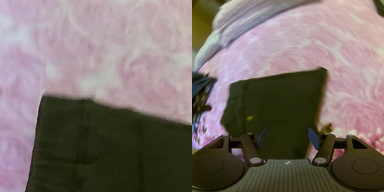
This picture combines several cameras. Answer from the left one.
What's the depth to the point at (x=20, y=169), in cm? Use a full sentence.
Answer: Seen from the camera, the point at (x=20, y=169) lies at a depth of 25.9 centimetres.
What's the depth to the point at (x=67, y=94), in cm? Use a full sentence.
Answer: Seen from the camera, the point at (x=67, y=94) lies at a depth of 32.4 centimetres.
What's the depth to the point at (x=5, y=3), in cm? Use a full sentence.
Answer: Seen from the camera, the point at (x=5, y=3) lies at a depth of 38.0 centimetres.
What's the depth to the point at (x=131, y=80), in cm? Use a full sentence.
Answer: Seen from the camera, the point at (x=131, y=80) lies at a depth of 36.5 centimetres.
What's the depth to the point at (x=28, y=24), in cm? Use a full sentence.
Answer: Seen from the camera, the point at (x=28, y=24) lies at a depth of 36.9 centimetres.
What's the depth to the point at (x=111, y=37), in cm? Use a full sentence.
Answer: Seen from the camera, the point at (x=111, y=37) lies at a depth of 39.7 centimetres.
